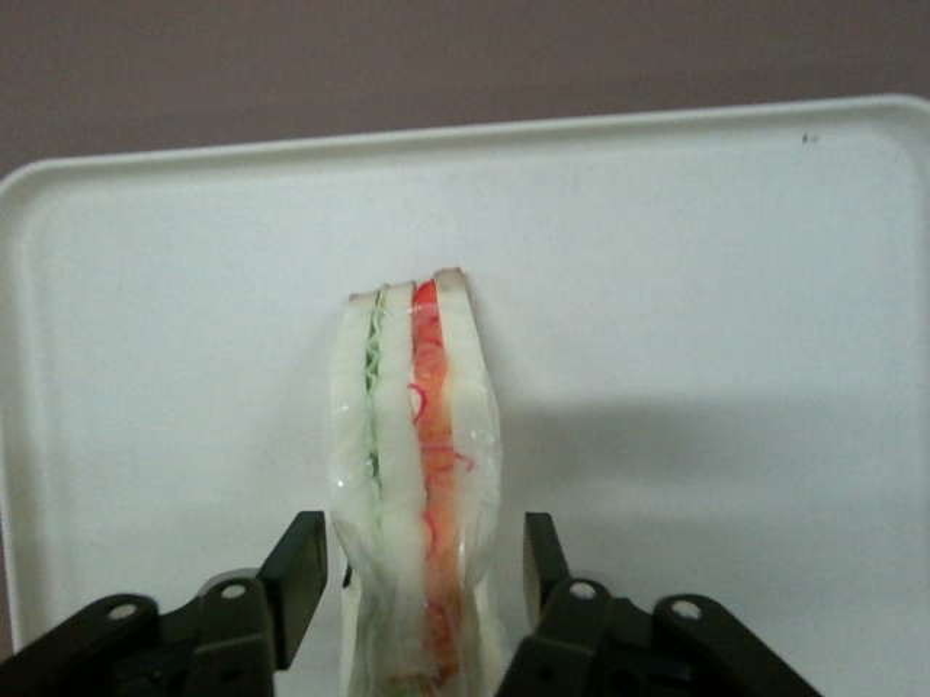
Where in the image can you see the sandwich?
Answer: (414,465)
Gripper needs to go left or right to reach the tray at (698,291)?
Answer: Right.
